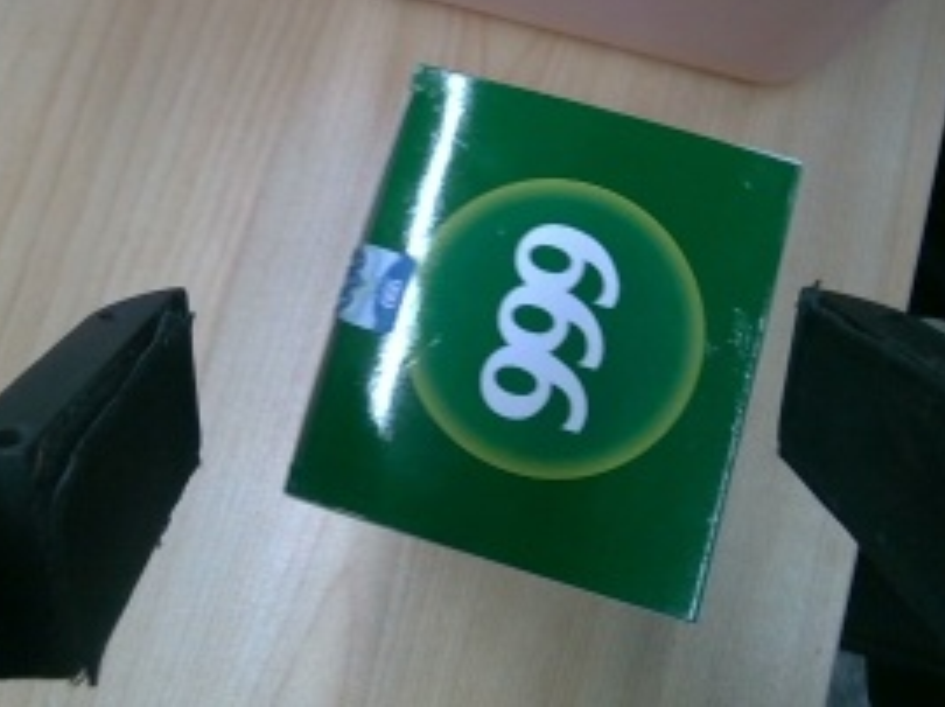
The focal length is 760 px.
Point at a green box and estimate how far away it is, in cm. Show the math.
Location: (526, 418)
Opposite edges: (489, 554), (615, 114)
Size in the image = sqrt((615 - 489)^2 + (554 - 114)^2) = 458 px
True size ≈ 8.2 cm
Distance from the camera = focal length * true size / size in the image = 760 * 8.2 / 458 = 13.6 cm
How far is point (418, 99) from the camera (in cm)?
14.4
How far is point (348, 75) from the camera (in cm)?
22.8
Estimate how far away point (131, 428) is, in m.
0.079
